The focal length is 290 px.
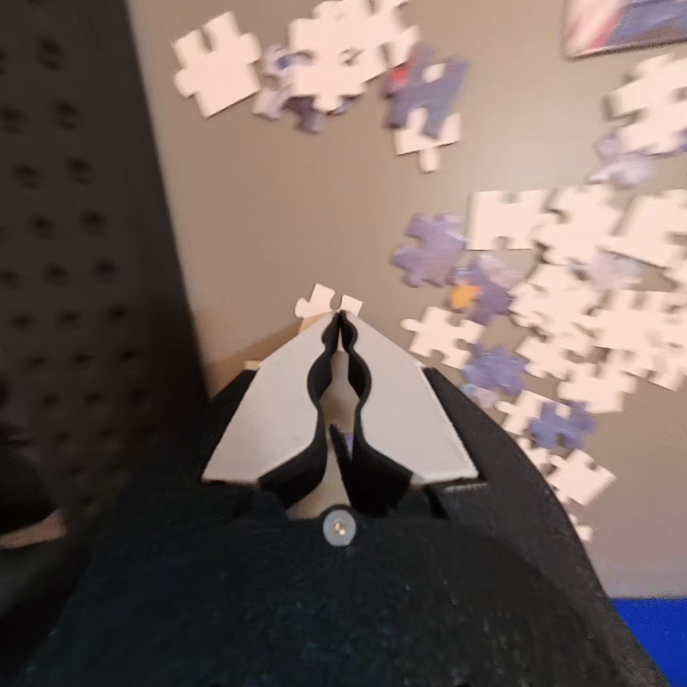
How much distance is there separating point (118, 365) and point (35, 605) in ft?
0.427

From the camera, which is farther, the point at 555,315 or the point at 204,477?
the point at 555,315

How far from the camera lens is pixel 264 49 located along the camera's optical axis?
0.431 feet

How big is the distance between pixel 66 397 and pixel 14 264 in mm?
69

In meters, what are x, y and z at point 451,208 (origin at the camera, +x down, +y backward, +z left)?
(-0.068, -0.146, -0.054)

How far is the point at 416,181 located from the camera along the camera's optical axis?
0.143 metres

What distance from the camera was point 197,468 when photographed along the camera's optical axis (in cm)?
6.5

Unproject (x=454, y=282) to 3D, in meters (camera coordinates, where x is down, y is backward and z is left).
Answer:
(-0.033, -0.154, -0.060)

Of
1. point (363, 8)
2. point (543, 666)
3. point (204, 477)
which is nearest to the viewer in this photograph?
point (543, 666)

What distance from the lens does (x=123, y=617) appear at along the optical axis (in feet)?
0.136

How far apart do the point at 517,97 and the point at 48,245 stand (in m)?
0.229

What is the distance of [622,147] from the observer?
13.5 cm

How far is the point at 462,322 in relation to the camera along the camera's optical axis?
160 mm

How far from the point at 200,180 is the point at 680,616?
0.400 metres

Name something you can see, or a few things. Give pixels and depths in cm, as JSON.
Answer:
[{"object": "dark perforated panel", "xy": [74, 223], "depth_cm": 13.3}]

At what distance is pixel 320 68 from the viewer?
0.131 metres

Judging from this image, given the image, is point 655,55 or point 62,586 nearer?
point 655,55

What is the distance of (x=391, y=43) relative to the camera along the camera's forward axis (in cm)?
12.9
